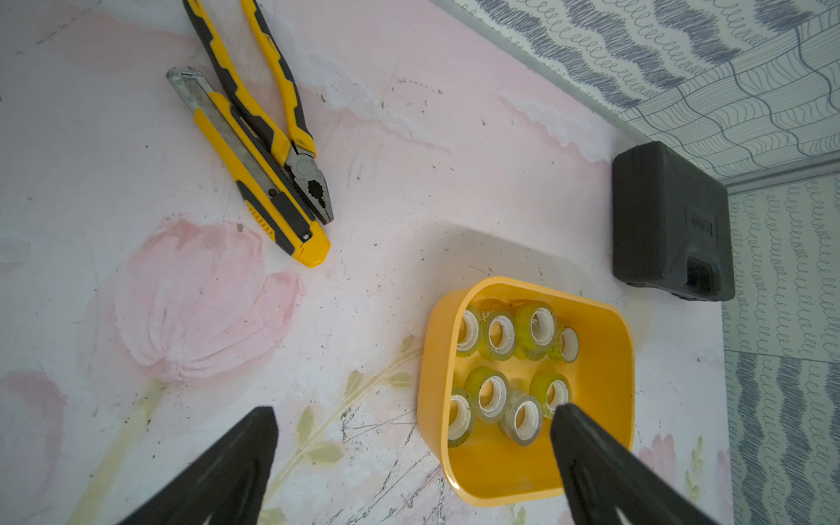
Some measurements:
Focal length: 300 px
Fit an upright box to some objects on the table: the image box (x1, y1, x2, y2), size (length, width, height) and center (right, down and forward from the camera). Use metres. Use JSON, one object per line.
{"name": "yellow utility knife", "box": [167, 67, 330, 267], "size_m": [0.154, 0.033, 0.021], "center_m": [-0.125, -0.063, 0.218]}

